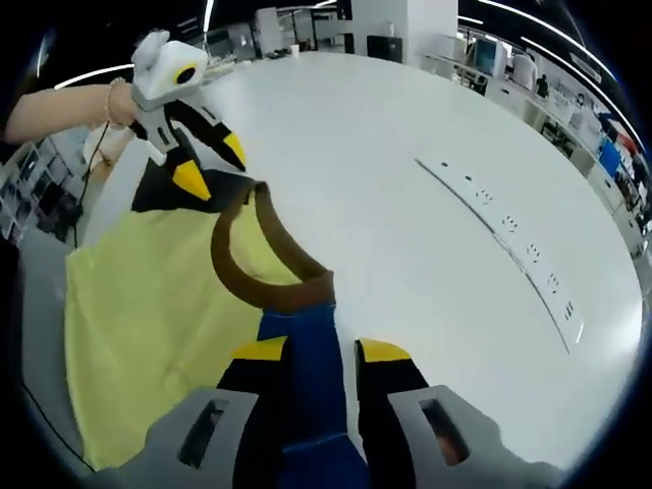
<question>Estimate the distance from the camera to the point at <311, 236>.</question>
<answer>I'd estimate 0.176 meters.</answer>
<question>depth of the yellow shirt @ <143, 316></question>
<answer>About 0.138 meters.</answer>
<question>Which one's further back, the point at <205, 163> or the point at <439, 109>?</question>
<answer>I think the point at <439, 109>.</answer>
<question>Does the point at <480, 124> sit beyond the 0.2 meters mark from the camera?</question>
<answer>Yes</answer>
<question>what depth is the point at <430, 323> at</question>
<answer>It's 0.127 meters away.</answer>
<question>Range to the point at <177, 232>?</question>
<answer>Depth: 0.190 meters.</answer>
<question>Can you tell how far the point at <506, 221> is from the camera?</question>
<answer>Somewhere near 0.164 meters.</answer>
